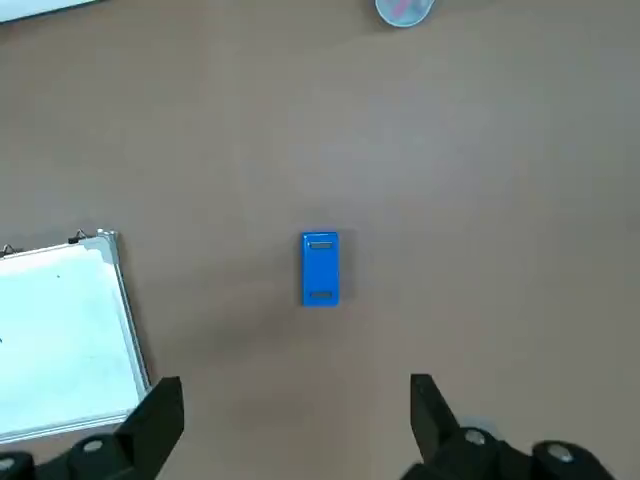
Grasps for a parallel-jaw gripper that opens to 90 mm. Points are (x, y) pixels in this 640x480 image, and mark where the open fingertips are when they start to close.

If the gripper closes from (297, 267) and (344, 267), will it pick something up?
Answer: Yes

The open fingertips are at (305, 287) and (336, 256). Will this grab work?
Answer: No

